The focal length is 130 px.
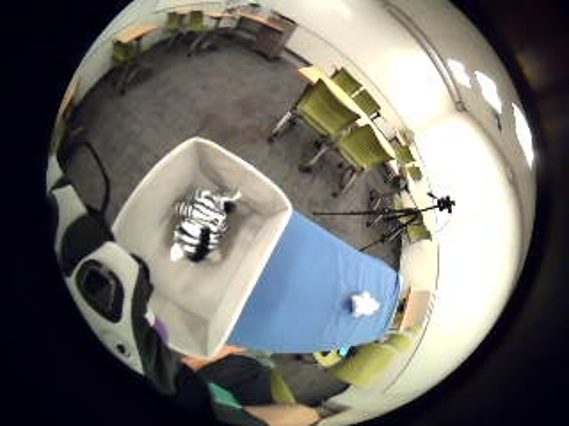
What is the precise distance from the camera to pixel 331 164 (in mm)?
1648

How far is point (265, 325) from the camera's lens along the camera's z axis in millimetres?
283

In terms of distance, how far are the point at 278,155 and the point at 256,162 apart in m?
0.250

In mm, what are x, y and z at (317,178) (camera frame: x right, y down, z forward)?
(319, -298, 1472)

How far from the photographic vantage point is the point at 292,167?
4.431 feet

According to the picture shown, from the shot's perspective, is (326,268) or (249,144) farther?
(249,144)

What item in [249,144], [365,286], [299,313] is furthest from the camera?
[249,144]

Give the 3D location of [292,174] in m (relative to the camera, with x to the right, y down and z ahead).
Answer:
(0.036, -0.303, 1.331)

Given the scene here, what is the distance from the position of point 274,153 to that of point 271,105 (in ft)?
2.776

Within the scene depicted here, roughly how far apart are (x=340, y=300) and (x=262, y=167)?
3.746 feet

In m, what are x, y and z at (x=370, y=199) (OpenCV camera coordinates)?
(1.229, -0.078, 1.824)

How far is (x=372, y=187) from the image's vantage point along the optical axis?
1.923 metres

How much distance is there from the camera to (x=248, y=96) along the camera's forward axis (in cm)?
140.0

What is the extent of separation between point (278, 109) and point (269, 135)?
595mm

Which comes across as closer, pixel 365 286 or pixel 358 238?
pixel 365 286

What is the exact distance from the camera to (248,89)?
1.452 m

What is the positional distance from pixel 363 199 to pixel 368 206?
0.465 ft

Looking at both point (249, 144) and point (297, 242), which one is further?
point (249, 144)

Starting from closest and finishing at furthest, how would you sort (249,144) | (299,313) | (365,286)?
(299,313)
(365,286)
(249,144)

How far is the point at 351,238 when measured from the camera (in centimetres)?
149.2

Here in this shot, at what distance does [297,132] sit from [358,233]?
4.844 ft

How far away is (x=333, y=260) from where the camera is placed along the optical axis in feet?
1.417

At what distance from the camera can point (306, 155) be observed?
1.475 meters
